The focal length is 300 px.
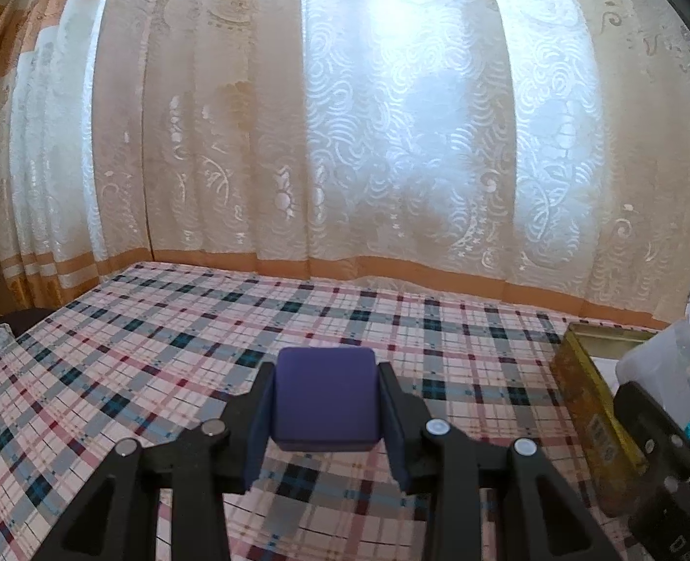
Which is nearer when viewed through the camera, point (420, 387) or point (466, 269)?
point (420, 387)

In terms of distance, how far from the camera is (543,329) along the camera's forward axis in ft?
1.090

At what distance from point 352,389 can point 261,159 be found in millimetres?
350

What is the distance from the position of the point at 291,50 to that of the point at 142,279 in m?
0.414

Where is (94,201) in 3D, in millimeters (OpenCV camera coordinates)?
(-467, -157, 405)

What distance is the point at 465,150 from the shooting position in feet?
1.048

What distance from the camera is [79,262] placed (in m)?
0.479

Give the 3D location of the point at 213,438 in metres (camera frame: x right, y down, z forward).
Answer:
(-0.035, 0.042, 0.066)

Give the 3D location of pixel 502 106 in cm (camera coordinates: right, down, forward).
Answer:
(18.8, -20.5, 27.4)

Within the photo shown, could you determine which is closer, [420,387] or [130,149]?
[420,387]

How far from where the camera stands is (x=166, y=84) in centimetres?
33.5

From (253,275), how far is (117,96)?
0.419 metres

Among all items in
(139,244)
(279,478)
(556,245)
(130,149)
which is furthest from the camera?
(139,244)

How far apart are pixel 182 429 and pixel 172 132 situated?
0.425 m

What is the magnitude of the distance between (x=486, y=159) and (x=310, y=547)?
0.397 metres

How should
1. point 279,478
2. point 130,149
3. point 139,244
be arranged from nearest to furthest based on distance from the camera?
point 279,478 < point 130,149 < point 139,244

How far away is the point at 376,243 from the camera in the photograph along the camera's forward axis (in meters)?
0.422

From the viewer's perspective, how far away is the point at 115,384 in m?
0.202

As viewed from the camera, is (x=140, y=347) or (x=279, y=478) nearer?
(x=279, y=478)

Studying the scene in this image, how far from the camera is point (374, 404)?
99mm

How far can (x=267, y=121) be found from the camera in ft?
1.114

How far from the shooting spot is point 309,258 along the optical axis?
42.4 centimetres

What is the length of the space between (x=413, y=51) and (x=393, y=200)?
216 mm
